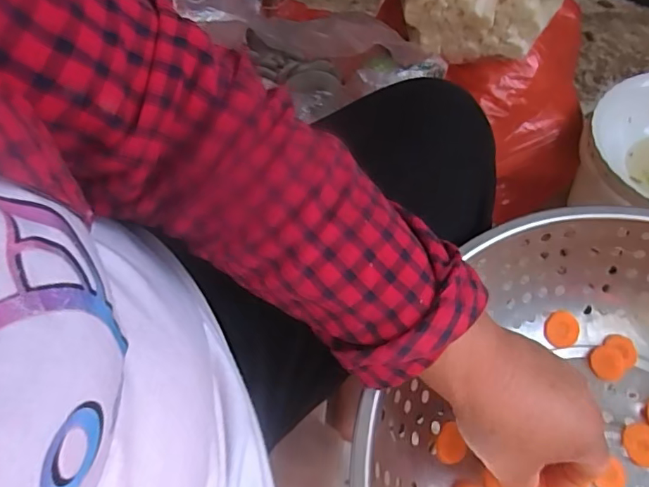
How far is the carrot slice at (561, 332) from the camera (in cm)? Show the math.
Edge pixels: (561, 310), (561, 348)
Real size ≈ 3.0 cm
Size in the image = 348 − 310 = 38 px
Focal length ≈ 490 px
Distance = focal length × real size ÷ size in the image = 490 × 3.0 ÷ 38 = 38.7 cm
